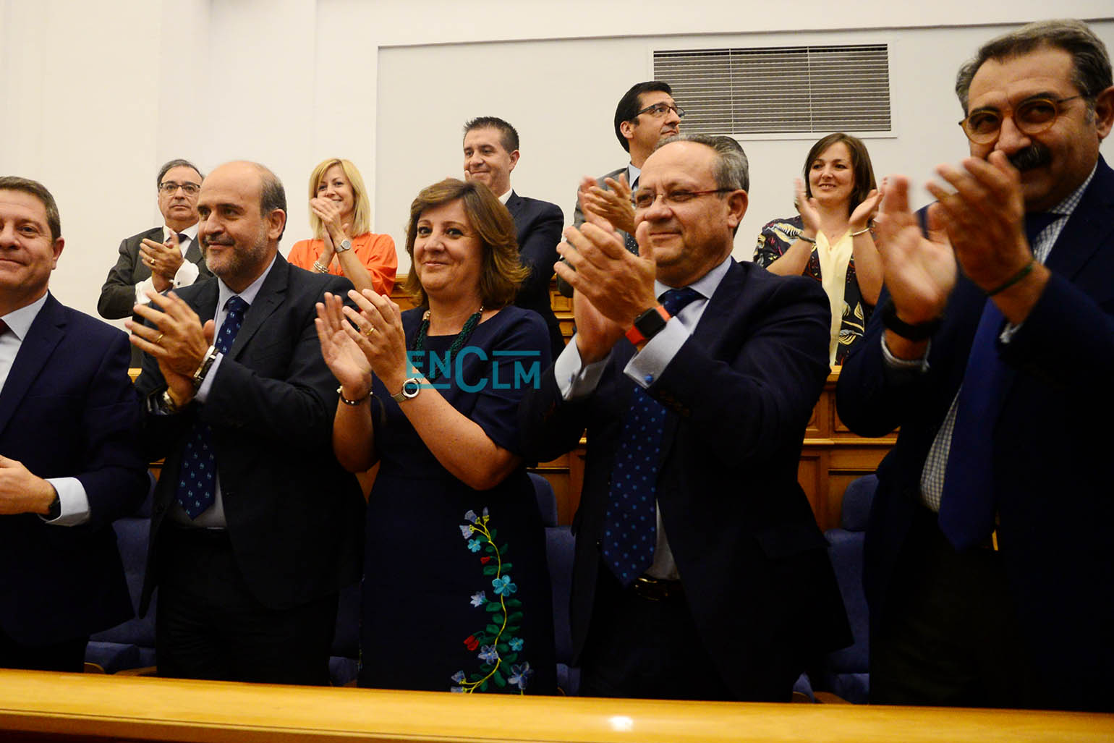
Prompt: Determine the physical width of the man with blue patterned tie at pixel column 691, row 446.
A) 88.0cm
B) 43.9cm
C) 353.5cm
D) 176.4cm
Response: B

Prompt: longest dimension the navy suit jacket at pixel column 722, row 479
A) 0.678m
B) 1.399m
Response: A

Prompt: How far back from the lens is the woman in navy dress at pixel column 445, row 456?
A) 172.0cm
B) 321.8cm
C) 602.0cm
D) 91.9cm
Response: A

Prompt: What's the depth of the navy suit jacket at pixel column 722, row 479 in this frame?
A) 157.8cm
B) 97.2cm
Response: A

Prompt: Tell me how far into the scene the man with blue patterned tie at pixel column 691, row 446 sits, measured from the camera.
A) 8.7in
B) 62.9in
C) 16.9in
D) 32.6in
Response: B

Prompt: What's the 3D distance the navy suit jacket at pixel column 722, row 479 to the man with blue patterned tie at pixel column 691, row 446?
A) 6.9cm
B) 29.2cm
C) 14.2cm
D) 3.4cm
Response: A

